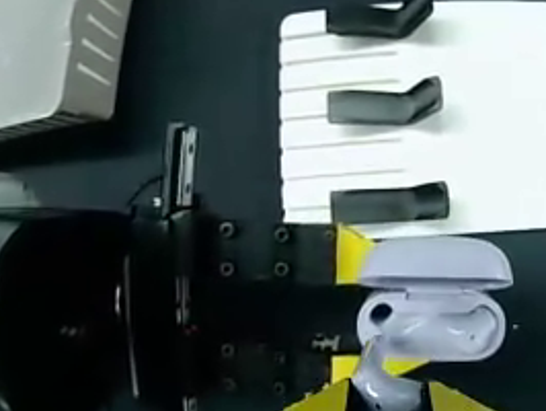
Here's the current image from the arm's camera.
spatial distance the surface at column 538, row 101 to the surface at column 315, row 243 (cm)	19.4
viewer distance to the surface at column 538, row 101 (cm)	23.4
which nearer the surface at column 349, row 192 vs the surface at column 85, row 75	surface at column 349, row 192
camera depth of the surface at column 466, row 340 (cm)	12.2
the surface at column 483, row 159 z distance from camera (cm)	24.5
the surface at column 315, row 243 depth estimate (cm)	14.7
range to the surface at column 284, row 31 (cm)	29.1
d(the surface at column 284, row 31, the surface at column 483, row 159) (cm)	16.3
